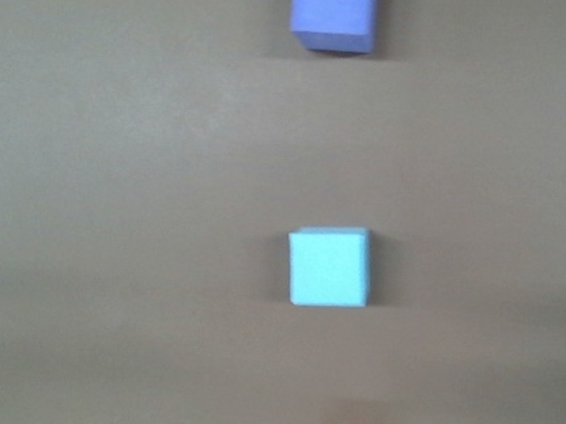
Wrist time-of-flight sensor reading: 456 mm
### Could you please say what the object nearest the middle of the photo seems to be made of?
Possibly painted wood or foam.

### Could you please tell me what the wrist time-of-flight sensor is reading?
The wrist time-of-flight sensor is reading 456 mm.

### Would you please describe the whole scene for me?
Two block-like objects rest on a plain, brownish-grey surface. One is light blue and sits a little below the middle of the view, while the other is a purplish blue and is partly cut off by the top edge. The image is slightly blurry, and the rest of the surface looks mostly empty.

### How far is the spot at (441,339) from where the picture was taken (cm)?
47.4

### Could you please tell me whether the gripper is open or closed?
Can't tell; no gripper is visible.

